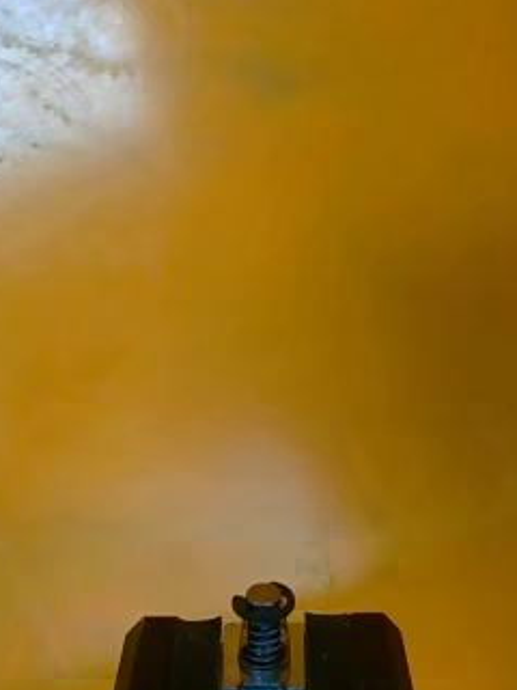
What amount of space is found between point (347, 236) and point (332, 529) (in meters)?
0.071

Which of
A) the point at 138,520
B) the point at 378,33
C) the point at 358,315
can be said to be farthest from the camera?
the point at 138,520

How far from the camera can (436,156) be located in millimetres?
168

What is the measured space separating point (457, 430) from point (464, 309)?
29 mm

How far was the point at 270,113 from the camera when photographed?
0.541 ft

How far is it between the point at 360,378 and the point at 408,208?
0.039 m

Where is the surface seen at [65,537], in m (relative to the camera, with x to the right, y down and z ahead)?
(-0.045, 0.044, 0.205)

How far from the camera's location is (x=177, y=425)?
0.632 ft

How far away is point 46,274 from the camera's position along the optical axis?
179 millimetres

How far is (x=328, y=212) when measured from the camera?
173mm

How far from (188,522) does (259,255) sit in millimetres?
67

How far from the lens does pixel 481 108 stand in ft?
0.538

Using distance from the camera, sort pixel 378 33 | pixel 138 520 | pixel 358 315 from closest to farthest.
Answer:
pixel 378 33, pixel 358 315, pixel 138 520

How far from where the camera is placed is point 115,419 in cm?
19.2

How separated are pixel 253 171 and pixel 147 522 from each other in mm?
86

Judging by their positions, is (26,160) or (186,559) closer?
(26,160)

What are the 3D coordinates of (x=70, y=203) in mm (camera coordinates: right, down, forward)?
(-39, -29, 173)

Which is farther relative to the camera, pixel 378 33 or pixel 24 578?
pixel 24 578

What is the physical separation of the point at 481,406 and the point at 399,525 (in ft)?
0.114

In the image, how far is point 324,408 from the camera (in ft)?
0.626

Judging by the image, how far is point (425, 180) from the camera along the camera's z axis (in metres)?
0.170

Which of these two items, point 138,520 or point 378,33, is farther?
point 138,520

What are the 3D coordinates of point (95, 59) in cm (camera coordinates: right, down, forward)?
(-3.2, -5.6, 16.1)
